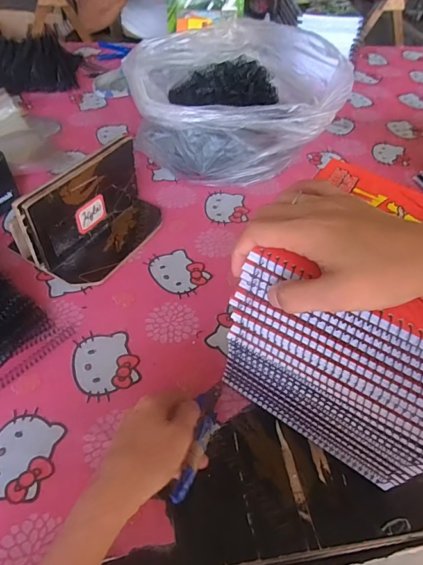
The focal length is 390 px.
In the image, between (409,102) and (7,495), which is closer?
(7,495)

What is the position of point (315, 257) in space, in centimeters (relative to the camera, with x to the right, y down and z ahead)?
(6.6, -1.6, 24.6)

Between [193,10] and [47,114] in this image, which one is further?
[193,10]

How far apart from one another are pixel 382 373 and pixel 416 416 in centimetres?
4.5

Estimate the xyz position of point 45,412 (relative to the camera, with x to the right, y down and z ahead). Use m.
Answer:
(-0.180, 0.141, 0.419)

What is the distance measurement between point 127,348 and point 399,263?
13.38 inches

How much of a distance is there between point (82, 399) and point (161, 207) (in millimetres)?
343

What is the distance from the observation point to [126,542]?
350mm

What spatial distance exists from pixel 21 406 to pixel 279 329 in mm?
302

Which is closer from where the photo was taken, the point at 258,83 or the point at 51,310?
the point at 51,310

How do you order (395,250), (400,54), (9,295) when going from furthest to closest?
1. (400,54)
2. (9,295)
3. (395,250)

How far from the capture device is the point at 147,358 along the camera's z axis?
466 millimetres

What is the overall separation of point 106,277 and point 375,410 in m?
0.380

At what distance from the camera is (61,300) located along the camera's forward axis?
517 mm

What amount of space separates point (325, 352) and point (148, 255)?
347mm

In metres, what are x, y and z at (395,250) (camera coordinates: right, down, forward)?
(0.108, -0.019, 0.227)

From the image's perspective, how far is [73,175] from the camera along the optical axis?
50.5cm

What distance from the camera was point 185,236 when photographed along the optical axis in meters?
0.605

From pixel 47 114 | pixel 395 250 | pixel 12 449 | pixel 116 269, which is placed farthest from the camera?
pixel 47 114

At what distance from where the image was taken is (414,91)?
0.993 meters

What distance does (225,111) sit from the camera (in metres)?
0.572

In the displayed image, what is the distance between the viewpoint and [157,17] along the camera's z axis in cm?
117.3

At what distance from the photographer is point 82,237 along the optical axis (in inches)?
22.41
